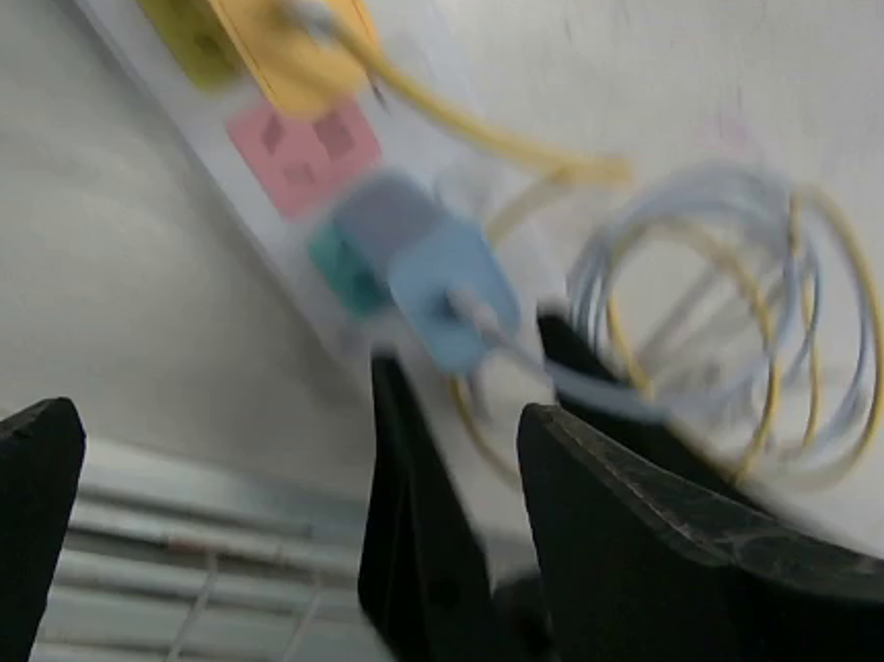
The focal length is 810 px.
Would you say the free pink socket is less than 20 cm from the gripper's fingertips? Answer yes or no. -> Yes.
